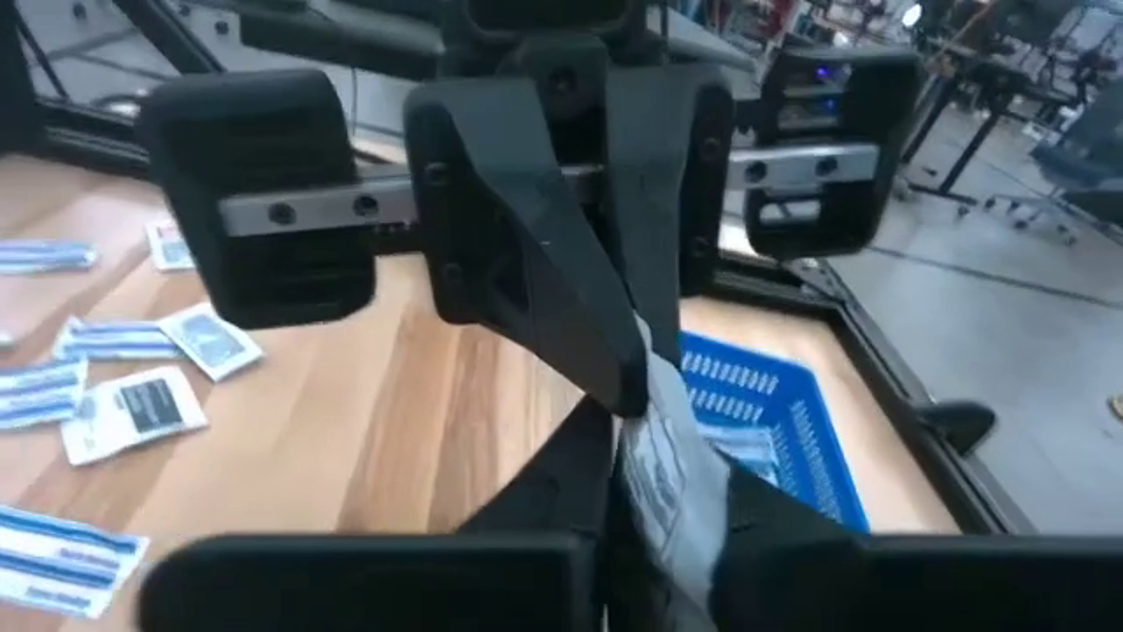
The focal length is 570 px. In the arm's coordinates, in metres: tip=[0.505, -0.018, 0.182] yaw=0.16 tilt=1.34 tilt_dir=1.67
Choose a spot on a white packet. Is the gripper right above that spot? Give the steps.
White packet: at (664, 460)
Spot straight below the gripper: (617, 413)
Gap right in the picture ≈ -0.001 m
Gap up in the picture ≈ -0.026 m
Picture right, in the arm's axes = (cos(yaw), sin(yaw)) = (cos(0.16), sin(0.16)) = (0.987, 0.159)
Picture up, in the arm's axes = (-sin(yaw), cos(yaw)) = (-0.159, 0.987)
Move = gap right × picture right + gap up × picture up = -0.001 × (0.987, 0.159) + (-0.026) × (-0.159, 0.987) = (0.003, -0.026) m
New position = tip + move = (0.505, -0.018) + (0.003, -0.026) = (0.508, -0.044) m
Length of the move = √(0.003² + (-0.026)²) = 0.026 m
Lined up (within 0.02 m)? 0.026 ≥ 0.02, so no
